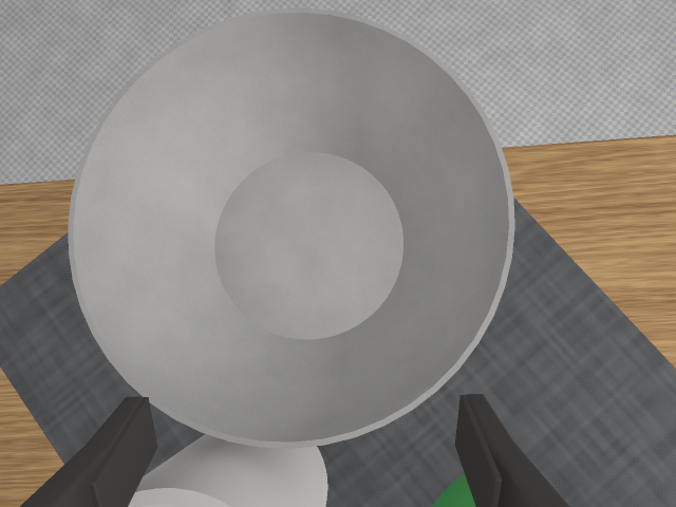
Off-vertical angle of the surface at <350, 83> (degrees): 26°
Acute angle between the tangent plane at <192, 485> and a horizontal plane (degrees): 89°
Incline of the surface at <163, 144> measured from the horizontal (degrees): 67°
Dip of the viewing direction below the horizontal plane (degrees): 81°
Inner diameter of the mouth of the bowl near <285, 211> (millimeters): 169 millimetres
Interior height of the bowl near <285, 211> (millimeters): 71 millimetres
